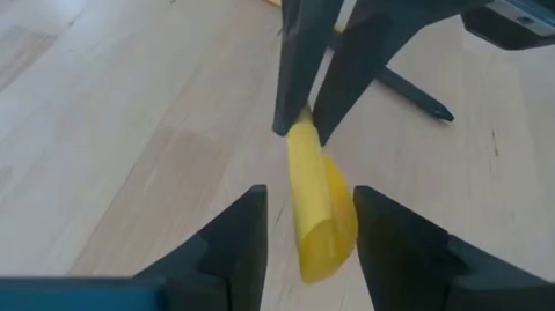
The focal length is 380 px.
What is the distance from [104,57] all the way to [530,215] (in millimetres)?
278

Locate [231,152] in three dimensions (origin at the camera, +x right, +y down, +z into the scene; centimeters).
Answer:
(-2.6, -0.2, 21.2)

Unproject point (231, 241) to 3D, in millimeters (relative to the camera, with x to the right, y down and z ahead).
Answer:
(-9, 17, 73)

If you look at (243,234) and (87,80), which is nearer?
(243,234)

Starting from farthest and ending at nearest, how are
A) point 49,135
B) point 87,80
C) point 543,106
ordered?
1. point 543,106
2. point 87,80
3. point 49,135

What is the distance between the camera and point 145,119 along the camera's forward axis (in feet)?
0.711

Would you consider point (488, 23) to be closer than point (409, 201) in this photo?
Yes

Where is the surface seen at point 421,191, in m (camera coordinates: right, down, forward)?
(0.083, 0.021, 0.217)

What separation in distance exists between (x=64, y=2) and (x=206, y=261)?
0.280 meters

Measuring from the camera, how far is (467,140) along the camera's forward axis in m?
0.246

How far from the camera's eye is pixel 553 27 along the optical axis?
0.499 feet

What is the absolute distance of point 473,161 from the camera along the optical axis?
0.776ft

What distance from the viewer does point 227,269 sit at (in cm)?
6.3

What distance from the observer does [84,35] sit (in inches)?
9.87

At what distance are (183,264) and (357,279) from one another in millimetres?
135

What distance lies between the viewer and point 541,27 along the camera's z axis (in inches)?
6.13

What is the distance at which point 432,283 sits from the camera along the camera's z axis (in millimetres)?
65

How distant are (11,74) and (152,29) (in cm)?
9.3

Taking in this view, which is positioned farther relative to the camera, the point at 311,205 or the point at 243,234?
the point at 311,205

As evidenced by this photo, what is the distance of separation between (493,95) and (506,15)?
0.137m

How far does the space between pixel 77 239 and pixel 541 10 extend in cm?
21.9

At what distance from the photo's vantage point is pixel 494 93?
11.01 inches

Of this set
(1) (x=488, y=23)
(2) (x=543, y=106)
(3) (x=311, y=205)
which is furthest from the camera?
(2) (x=543, y=106)
